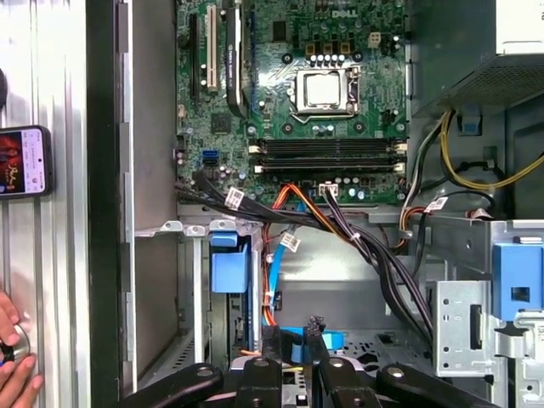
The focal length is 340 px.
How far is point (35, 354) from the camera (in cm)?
39.1
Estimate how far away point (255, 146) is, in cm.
34.1
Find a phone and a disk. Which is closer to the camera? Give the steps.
Phone: pixel (25, 162), depth ≈ 37.5 cm
Disk: pixel (231, 270), depth ≈ 22.0 cm
Compare the depths: 22.0 < 37.5
Closer to the camera: disk
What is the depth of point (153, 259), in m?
0.303
